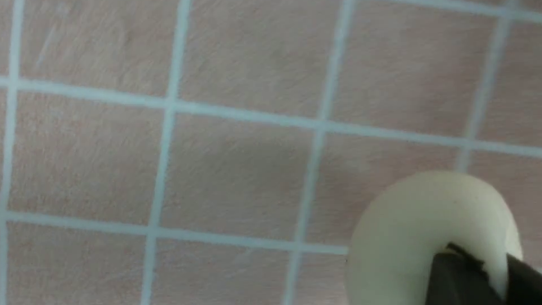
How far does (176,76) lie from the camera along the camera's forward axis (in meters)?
0.161

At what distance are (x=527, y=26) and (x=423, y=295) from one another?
0.320 ft

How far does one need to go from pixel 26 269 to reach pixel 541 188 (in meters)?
0.174

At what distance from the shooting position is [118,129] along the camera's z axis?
164mm

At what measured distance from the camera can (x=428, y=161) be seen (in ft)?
0.548

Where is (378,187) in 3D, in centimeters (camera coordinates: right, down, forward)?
(3.6, 1.2, 16.8)

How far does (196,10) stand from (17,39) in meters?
0.055

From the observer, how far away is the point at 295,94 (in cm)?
16.2

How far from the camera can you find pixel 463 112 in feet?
0.539

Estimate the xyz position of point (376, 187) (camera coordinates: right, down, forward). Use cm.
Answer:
(3.5, 1.2, 16.8)

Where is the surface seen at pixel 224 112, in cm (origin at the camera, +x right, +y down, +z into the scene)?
(-1.5, -1.3, 16.3)

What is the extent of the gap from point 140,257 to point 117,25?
2.97 inches

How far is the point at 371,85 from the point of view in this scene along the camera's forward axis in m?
0.162

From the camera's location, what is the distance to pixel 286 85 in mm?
162

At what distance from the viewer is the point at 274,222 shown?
17.0 centimetres

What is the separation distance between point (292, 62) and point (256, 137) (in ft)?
0.086

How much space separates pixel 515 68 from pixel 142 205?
12.8cm

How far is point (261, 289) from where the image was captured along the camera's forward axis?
0.570 feet
